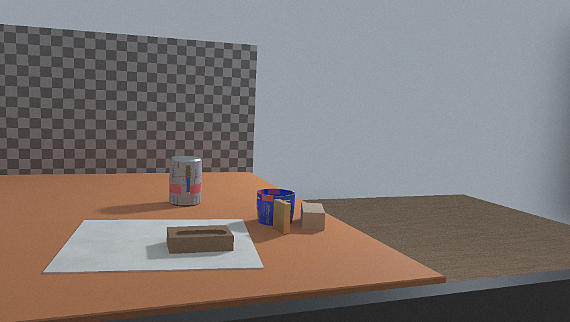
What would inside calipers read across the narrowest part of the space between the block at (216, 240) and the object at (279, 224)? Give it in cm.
11.7 cm
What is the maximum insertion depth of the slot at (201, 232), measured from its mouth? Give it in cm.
0.6 cm
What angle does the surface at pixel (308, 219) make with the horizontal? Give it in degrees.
90 degrees
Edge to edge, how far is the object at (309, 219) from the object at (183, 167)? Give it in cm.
25.3 cm
